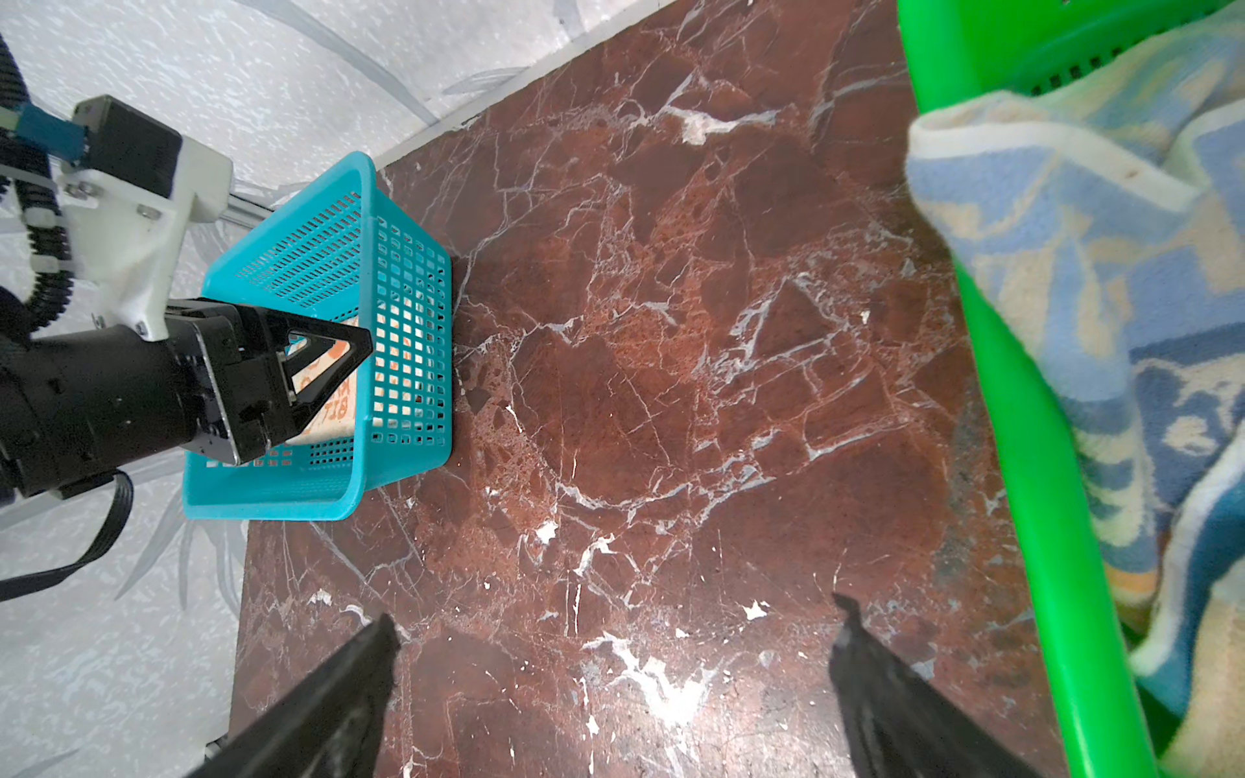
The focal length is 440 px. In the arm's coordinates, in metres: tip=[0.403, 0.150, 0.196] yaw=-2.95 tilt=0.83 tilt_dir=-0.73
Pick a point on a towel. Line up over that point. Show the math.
Towel: pixel (1078, 190)
Spot straight below the gripper: (784, 532)
Gap right in the image ≈ 0.100 m
Gap up in the image ≈ 0.098 m
Image right, in the arm's axes = (cos(yaw), sin(yaw)) = (cos(-2.95), sin(-2.95)) = (-0.982, -0.190)
Image up, in the arm's axes = (-sin(yaw), cos(yaw)) = (0.190, -0.982)
Move = gap right · image right + gap up · image up = 0.100 · (-0.982, -0.190) + 0.098 · (0.190, -0.982) = (-0.080, -0.115) m
New position = tip + move = (0.403, 0.150) + (-0.080, -0.115) = (0.323, 0.035) m
Length of the move = √((-0.080)² + (-0.115)²) = 0.140 m
Lined up before the move (within 0.02 m)? 0.140 ≥ 0.02, so no
